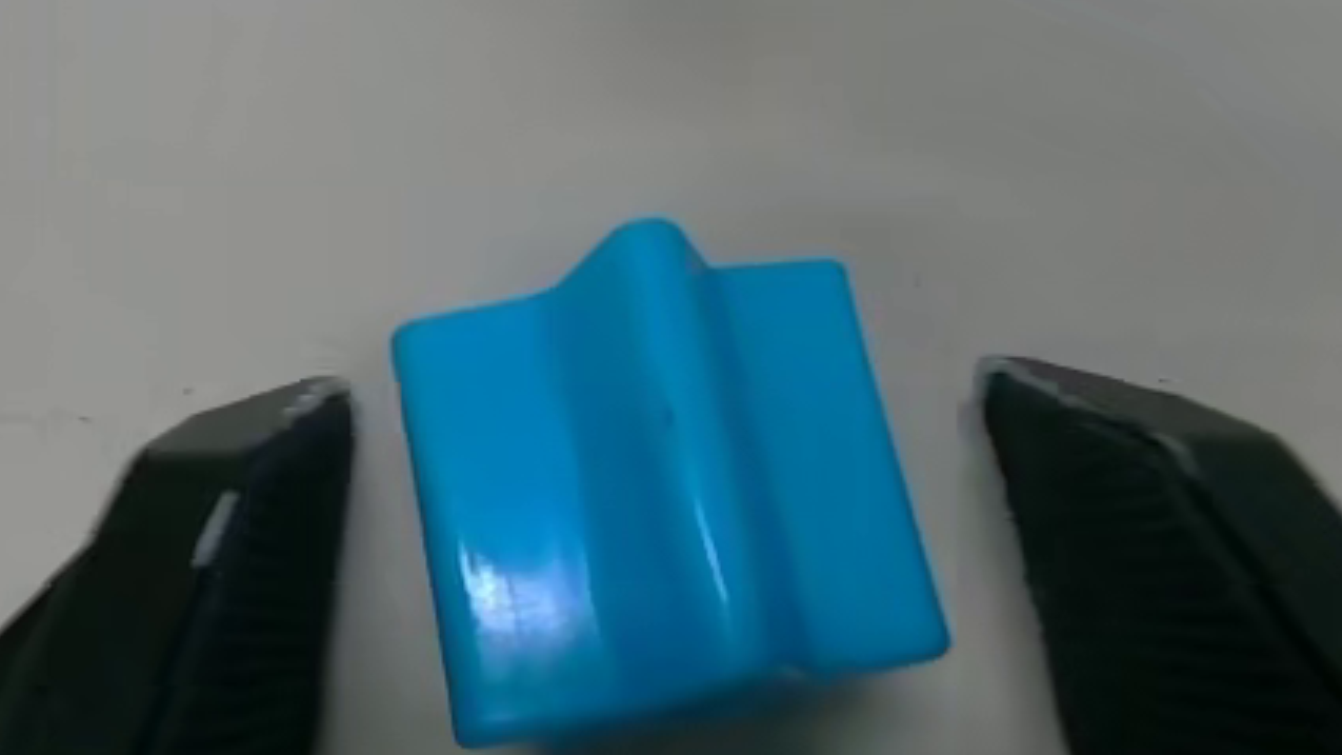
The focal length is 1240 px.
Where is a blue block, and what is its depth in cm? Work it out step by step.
Pixel: (655, 472)
Edges: (423, 530), (885, 414)
Apparent size = sqrt((885 - 423)**2 + (530 - 414)**2) = 476 px
Actual size ~ 3.3 cm
Distance from the camera = focal length * actual size / apparent size = 1240 * 3.3 / 476 = 8.6 cm
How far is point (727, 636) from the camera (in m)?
0.075
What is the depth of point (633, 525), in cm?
8.1
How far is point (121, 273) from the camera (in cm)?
10.7
